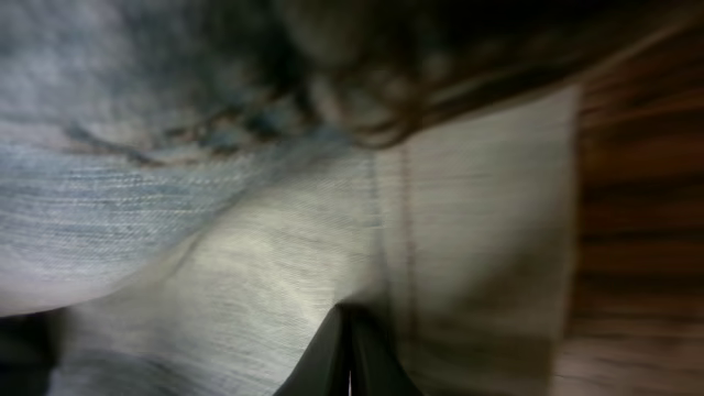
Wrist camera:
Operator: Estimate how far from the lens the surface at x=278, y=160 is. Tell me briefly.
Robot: The surface at x=278, y=160 is at a depth of 97 mm.
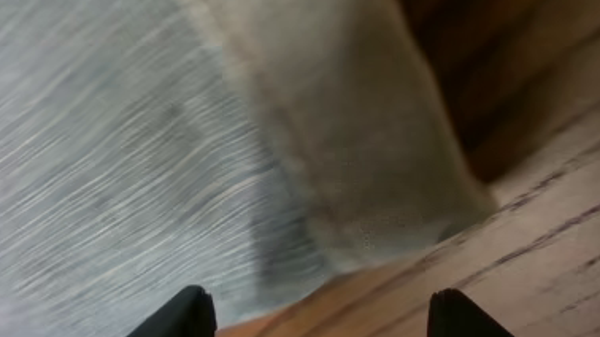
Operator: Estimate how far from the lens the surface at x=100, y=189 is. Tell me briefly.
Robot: The surface at x=100, y=189 is at a depth of 131 mm.
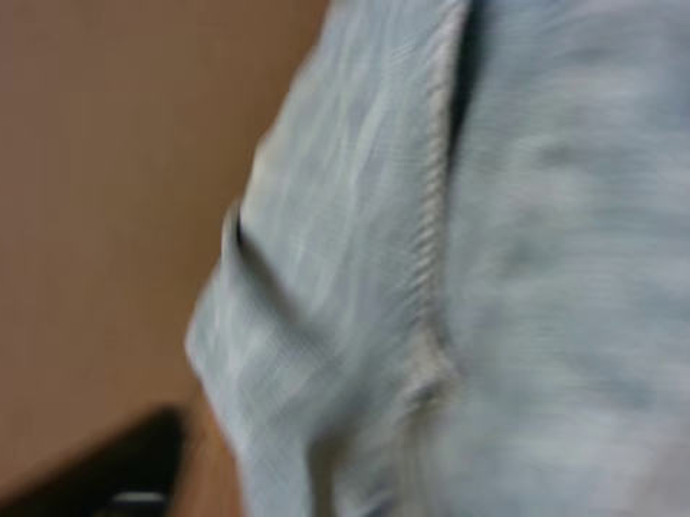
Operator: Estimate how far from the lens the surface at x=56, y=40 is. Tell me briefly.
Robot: The surface at x=56, y=40 is at a depth of 205 mm.
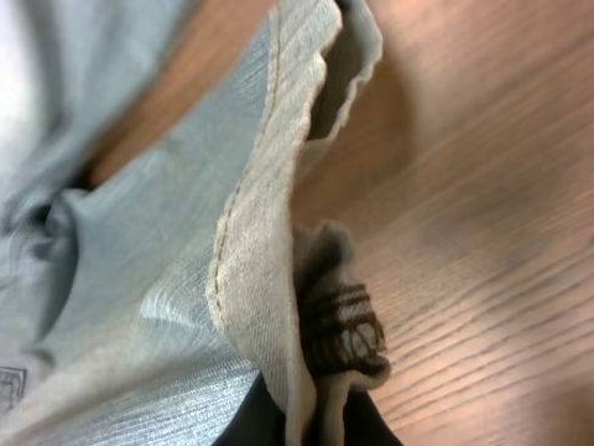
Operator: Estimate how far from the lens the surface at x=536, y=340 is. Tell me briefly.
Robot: The surface at x=536, y=340 is at a depth of 234 mm.
